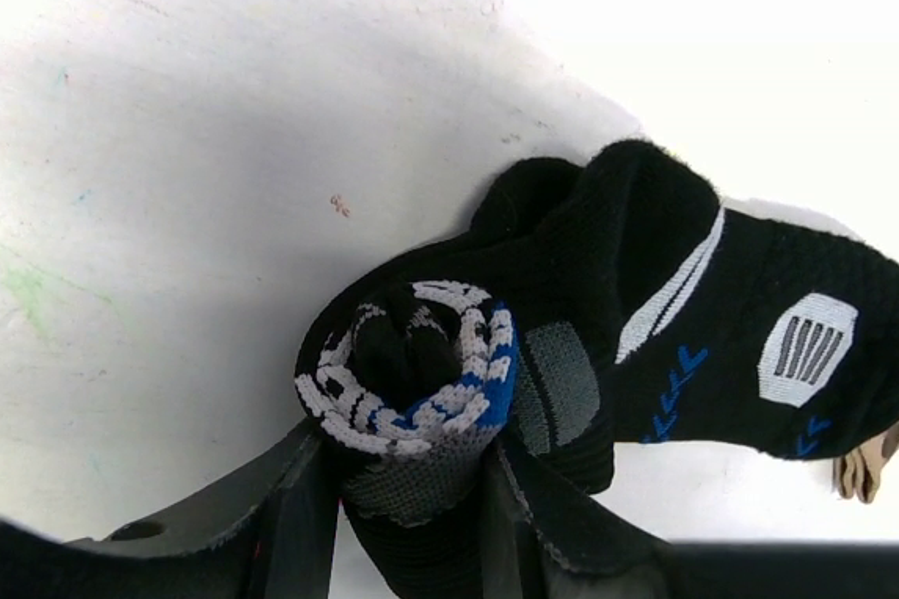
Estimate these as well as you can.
Prompt: Looking at the image, how far left or right of the fingertips is the sock near (771, 334)?
Response: Should be 125 mm to the right.

Prompt: What's the approach-axis offset to the sock near (771, 334) from the fingertips?
Response: 63 mm ahead.

